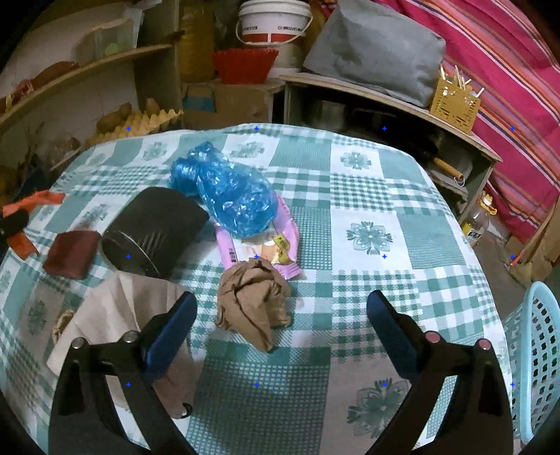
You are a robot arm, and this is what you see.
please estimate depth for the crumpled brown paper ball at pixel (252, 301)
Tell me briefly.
109 millimeters.
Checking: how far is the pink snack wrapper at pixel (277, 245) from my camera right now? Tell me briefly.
The pink snack wrapper at pixel (277, 245) sits about 174 millimeters away.
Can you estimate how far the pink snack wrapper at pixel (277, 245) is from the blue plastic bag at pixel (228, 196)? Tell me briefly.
approx 56 millimeters
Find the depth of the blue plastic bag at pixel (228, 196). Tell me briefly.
I'd estimate 171 millimeters.
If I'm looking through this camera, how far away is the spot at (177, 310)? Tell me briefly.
The spot at (177, 310) sits about 84 millimeters away.
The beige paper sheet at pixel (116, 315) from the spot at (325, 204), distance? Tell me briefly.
Around 208 millimeters, point to point.
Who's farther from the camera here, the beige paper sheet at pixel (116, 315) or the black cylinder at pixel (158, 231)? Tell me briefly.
That would be the black cylinder.
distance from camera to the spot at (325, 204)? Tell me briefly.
It's about 223 millimeters away.
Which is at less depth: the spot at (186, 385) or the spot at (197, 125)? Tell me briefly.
the spot at (186, 385)
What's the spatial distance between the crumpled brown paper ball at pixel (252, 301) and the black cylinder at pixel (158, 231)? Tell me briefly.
roughly 80 millimeters
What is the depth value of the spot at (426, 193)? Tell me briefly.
Close to 253 millimeters.
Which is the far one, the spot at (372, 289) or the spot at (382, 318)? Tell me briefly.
Farther: the spot at (372, 289)
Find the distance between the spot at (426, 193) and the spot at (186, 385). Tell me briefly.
Estimated: 340 millimeters.
